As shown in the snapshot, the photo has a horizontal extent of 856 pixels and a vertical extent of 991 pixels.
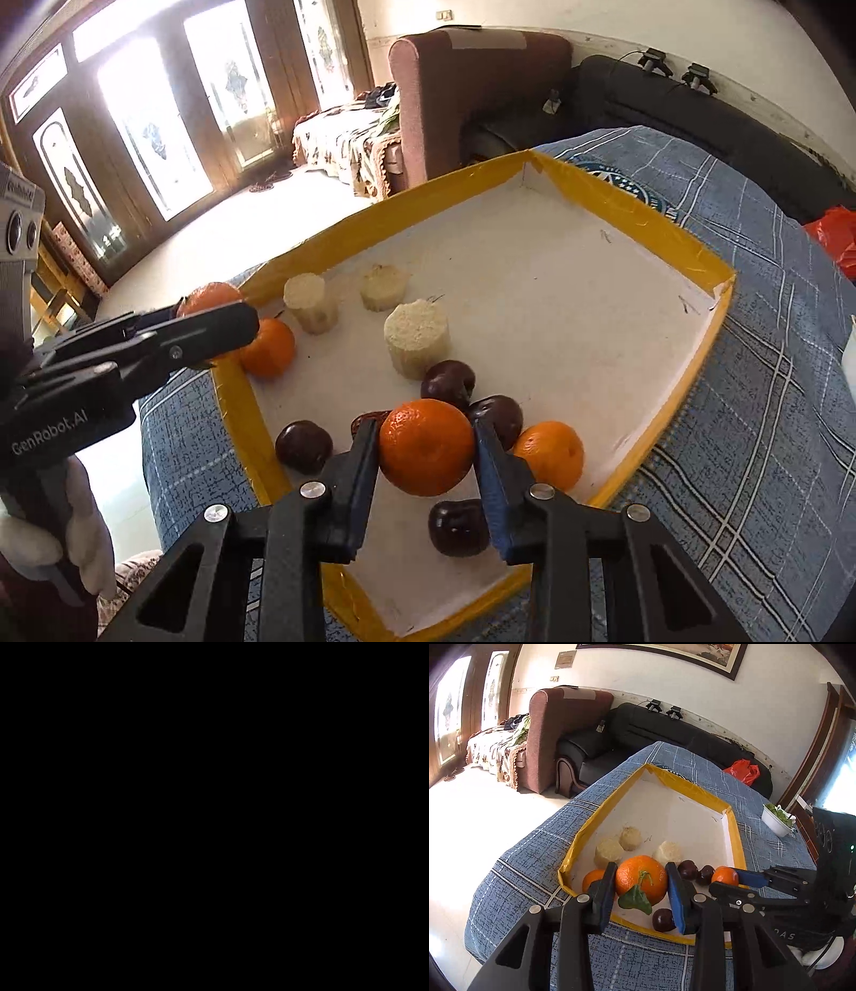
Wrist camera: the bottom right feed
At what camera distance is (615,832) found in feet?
0.742

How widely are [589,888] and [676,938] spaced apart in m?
0.090

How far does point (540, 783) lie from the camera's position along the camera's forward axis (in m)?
1.187

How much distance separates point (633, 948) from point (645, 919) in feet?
0.118

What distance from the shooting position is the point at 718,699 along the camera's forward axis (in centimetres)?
123.1

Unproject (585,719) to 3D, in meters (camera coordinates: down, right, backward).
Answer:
(-0.868, -0.497, -1.203)

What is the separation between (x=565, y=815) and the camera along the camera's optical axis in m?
0.222

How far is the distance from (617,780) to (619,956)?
30.0 centimetres

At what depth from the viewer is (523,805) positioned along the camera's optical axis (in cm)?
111.9

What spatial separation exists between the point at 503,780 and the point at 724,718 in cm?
232.6

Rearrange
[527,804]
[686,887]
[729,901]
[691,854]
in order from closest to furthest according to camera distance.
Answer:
[686,887] < [729,901] < [691,854] < [527,804]

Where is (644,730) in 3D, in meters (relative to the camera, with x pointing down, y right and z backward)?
(-0.819, 0.023, -1.389)

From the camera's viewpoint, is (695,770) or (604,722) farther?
(604,722)

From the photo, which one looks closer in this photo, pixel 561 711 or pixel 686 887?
pixel 686 887

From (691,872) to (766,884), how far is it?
99 millimetres

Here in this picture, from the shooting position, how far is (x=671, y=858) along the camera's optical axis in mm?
190

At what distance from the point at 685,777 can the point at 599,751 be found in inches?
39.11

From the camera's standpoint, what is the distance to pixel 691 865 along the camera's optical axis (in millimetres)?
200

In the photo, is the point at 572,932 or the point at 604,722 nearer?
the point at 572,932

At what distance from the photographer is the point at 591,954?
0.103 meters

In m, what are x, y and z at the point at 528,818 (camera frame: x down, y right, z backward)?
(0.001, -0.876, -1.047)

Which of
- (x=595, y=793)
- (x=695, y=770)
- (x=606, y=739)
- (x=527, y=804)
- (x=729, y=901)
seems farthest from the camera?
(x=606, y=739)

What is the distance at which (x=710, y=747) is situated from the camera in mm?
1365
